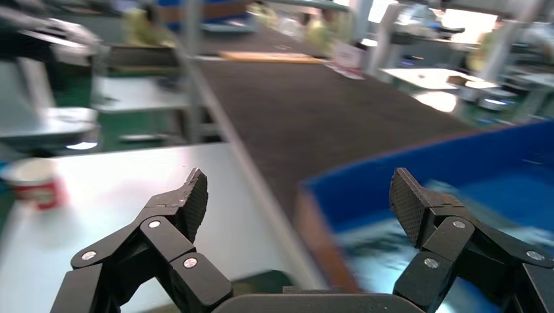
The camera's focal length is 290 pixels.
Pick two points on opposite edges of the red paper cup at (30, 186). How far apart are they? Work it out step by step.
Physical size ≈ 10.2 cm
Endpoints: (24, 159), (35, 203)
Size in pixels = √((35 − 24)² + (203 − 159)²) = 45 px
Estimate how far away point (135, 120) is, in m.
2.46
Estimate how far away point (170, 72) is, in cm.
159.5
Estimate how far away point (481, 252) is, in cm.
9.5
